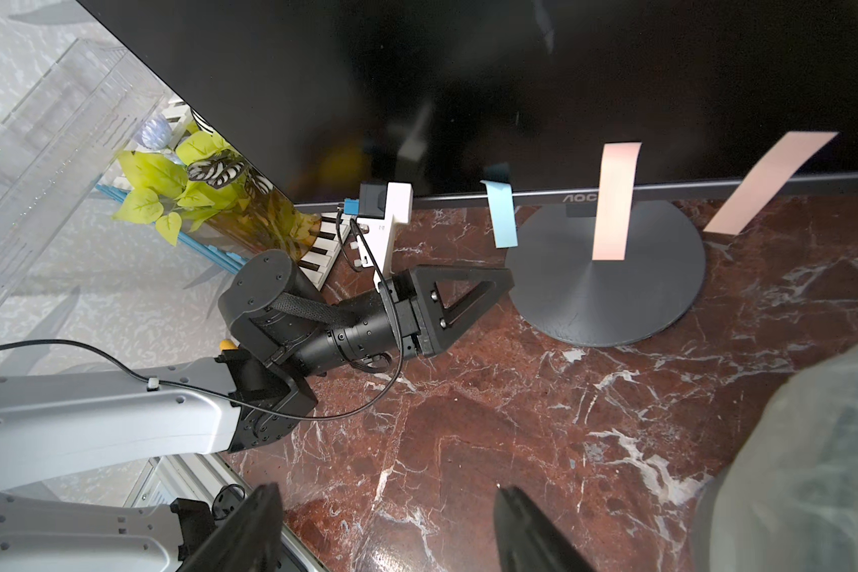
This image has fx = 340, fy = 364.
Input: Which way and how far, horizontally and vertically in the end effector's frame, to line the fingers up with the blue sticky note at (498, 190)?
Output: Right by 9.1 centimetres; up by 4.2 centimetres
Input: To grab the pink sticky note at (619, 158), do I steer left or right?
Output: Right
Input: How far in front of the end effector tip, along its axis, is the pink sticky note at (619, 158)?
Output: 17.4 centimetres
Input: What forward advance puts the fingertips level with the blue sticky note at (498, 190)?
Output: 22.8 centimetres
